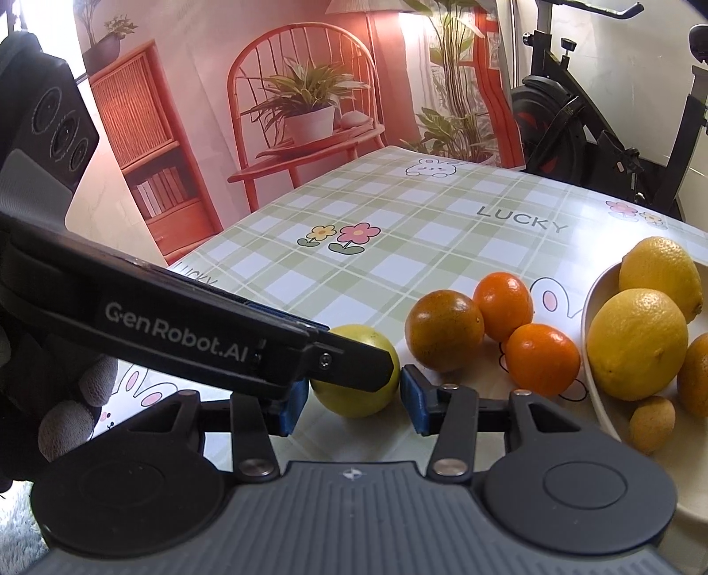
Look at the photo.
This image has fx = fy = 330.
Q1. Need to know if the spot at column 315, row 65 is further from the camera than the spot at column 379, row 407.
A1. yes

Q2. Depth estimate for the spot at column 315, row 276, please. Answer in a sentence.
A2. The spot at column 315, row 276 lies at roughly 26.9 cm from the camera.

Q3. depth from camera for the spot at column 417, row 174
Answer in a sentence.
A3. The camera is separated from the spot at column 417, row 174 by 40.6 cm.

